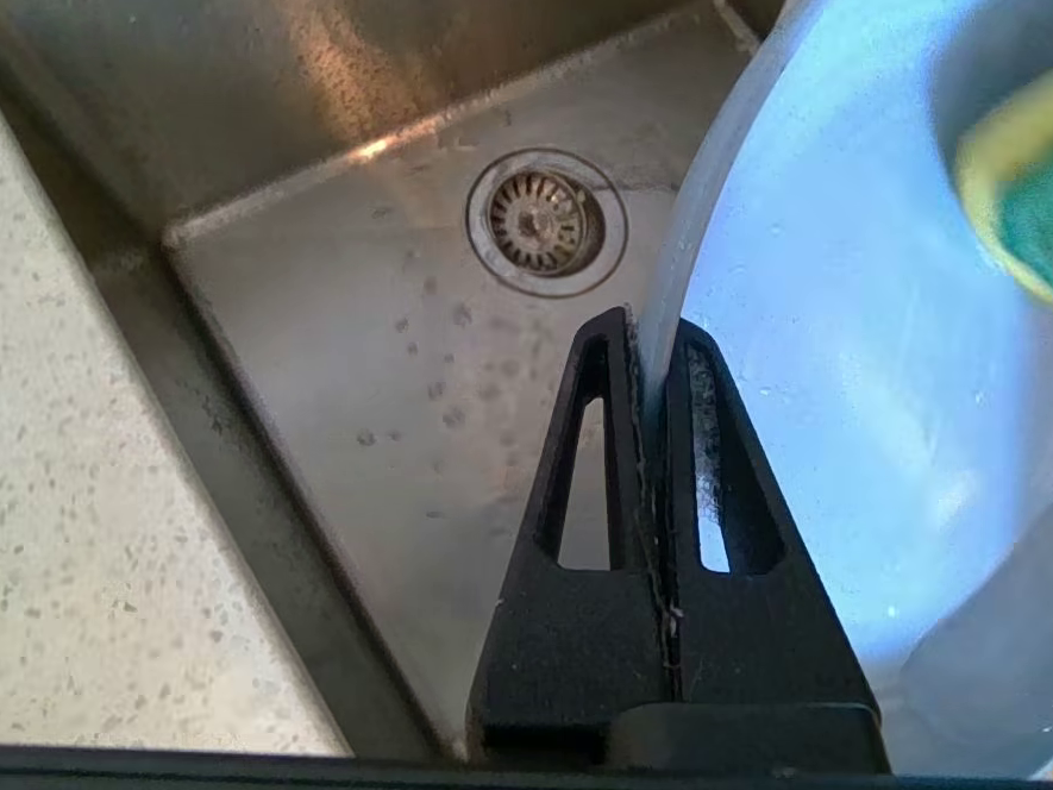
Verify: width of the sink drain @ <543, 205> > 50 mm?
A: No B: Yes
B: Yes
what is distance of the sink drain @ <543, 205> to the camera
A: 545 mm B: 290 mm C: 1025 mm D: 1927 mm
A: 545 mm
